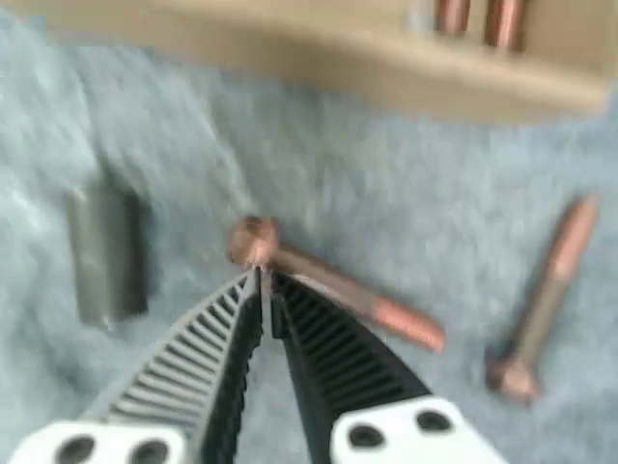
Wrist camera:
What depth does the camera see the dark grey cylindrical sleeve at [106, 256] at? A rough figure will do.
~124 millimetres

Is the surface at [335, 390] at a shallower depth than the surface at [23, 404]?
yes

what is distance of the copper-coloured hex-head bolt at [337, 291] to the camera
A rough figure will do.
~137 millimetres

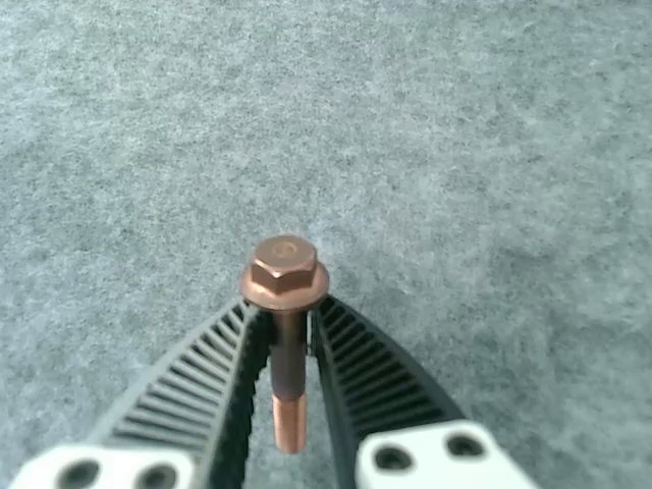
What depth does the camera see the copper bolt at [285, 274] at? A rough figure will do.
~105 millimetres

Is the surface at [149, 470] at a shallower depth than the surface at [52, 290]?
yes

what is distance of the surface at [126, 301] to the camera
A rough figure will do.
~192 millimetres

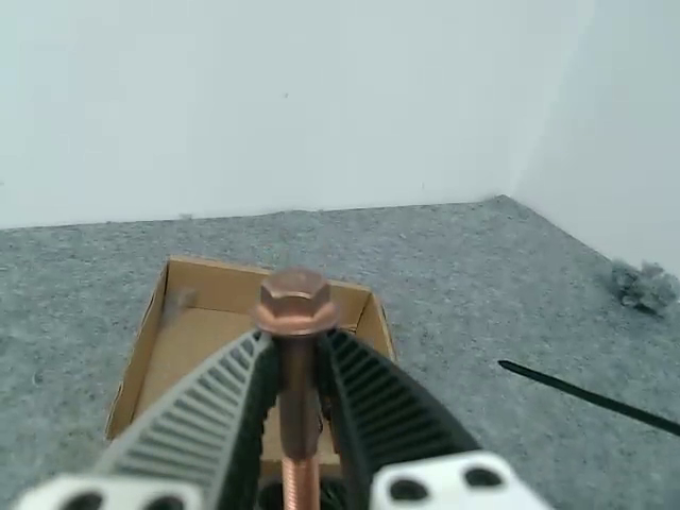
What depth does the camera see the white wall at [266, 96] at? A rough figure will do.
~475 millimetres

Is the surface at [584, 46] at a shallower depth than the surface at [602, 476]?
no

what is distance of the surface at [404, 276] to the camera
A rough figure will do.
~505 millimetres

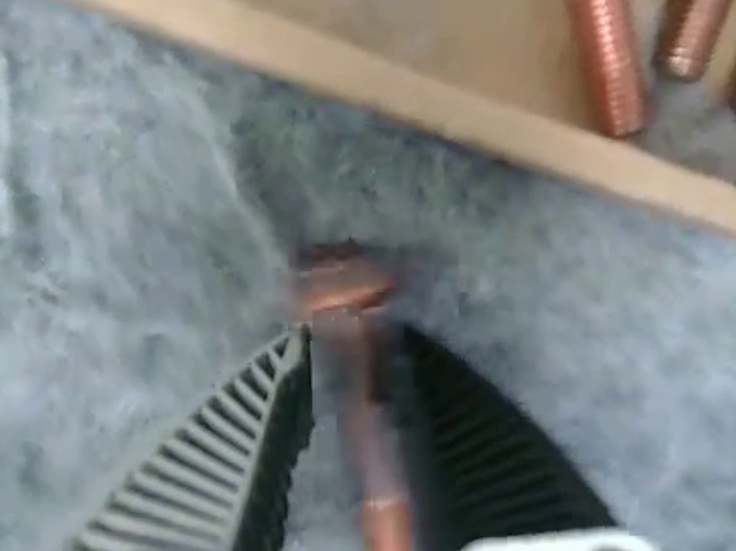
What depth does the camera see the cardboard box at [401, 84] at? A rough figure will do.
~86 millimetres

what is distance of the surface at [92, 385] to the camera
A rough figure will do.
~128 millimetres

